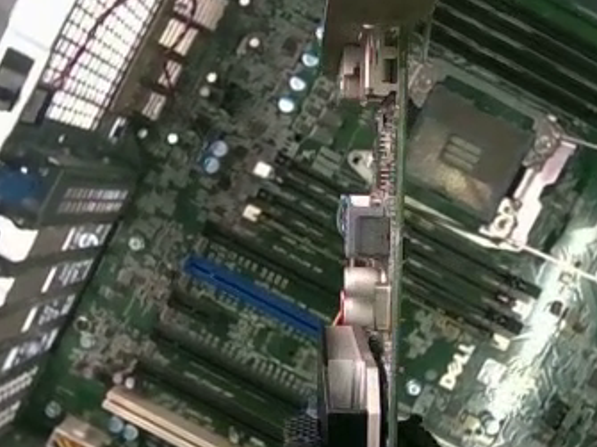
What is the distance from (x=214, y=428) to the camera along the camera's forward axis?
1.220 feet

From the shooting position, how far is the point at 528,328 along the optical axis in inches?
14.26

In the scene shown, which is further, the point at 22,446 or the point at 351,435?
the point at 22,446

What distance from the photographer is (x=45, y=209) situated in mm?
268

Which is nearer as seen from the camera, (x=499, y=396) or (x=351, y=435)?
(x=351, y=435)

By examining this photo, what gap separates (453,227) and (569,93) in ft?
0.300

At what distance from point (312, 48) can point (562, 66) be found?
129 mm

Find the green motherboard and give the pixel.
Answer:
(202, 237)

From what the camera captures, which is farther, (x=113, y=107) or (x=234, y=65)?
(x=234, y=65)

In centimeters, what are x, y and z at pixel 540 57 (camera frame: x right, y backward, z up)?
(12.5, -35.7, 8.6)

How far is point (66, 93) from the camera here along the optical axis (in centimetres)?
28.5

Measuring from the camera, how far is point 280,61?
1.202ft

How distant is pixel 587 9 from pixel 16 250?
0.952ft

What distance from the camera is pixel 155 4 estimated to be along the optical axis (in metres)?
0.324

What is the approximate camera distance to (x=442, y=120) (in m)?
0.361

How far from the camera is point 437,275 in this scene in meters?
0.363

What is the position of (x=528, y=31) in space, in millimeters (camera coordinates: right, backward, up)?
(118, -356, 99)

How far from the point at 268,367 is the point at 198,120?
5.30 inches
